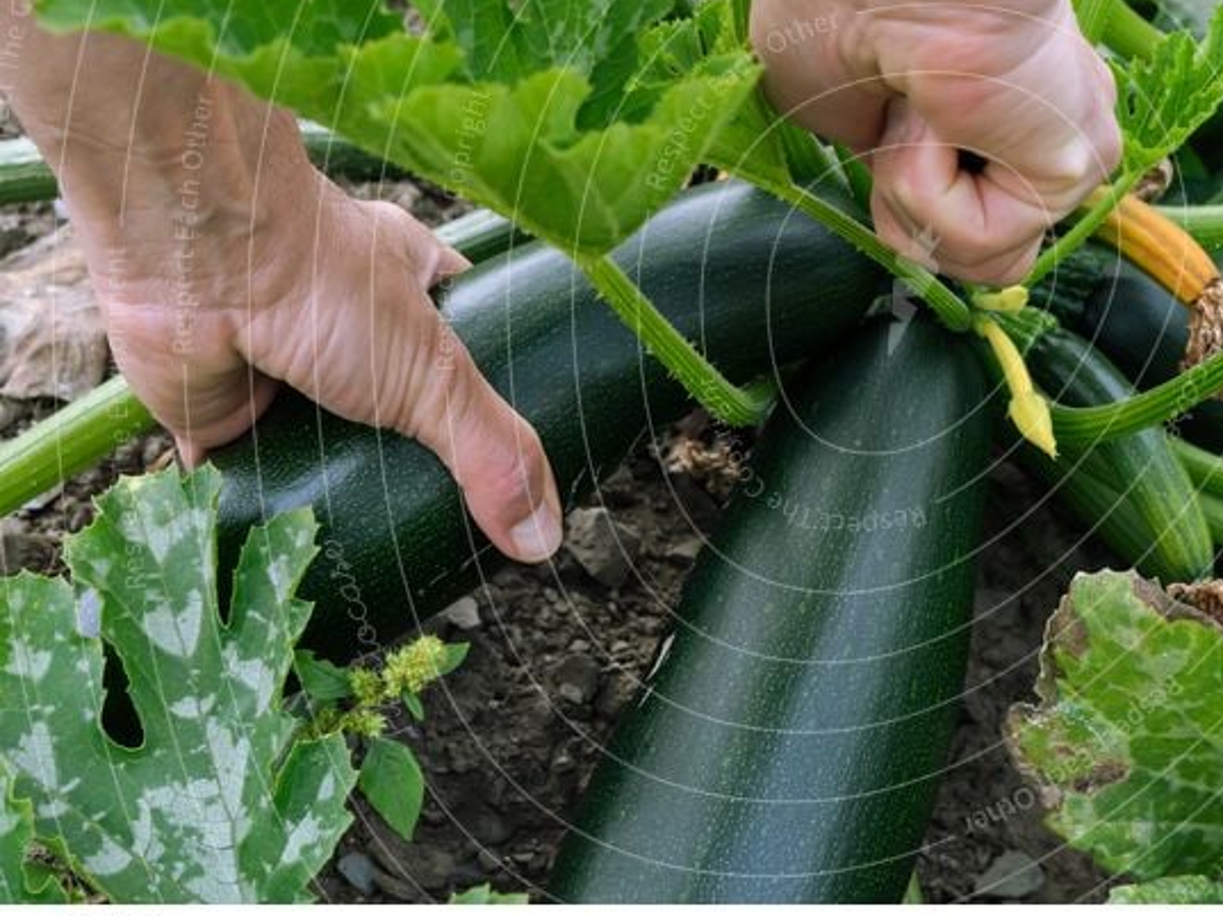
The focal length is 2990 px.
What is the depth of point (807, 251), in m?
1.114
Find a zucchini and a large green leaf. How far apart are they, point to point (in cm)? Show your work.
Zucchini: pixel (554, 383), depth ≈ 109.2 cm
Large green leaf: pixel (483, 39), depth ≈ 89.1 cm
Difference in the image plane ≈ 10.5 cm
Depth difference = 109.2 - 89.1 = 20.1 cm
Total distance = sqrt(difference in the image plane^2 + depth difference^2) = sqrt(10.5^2 + 20.1^2) = 22.7 cm
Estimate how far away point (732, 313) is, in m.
1.111
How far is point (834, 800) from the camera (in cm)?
103.5
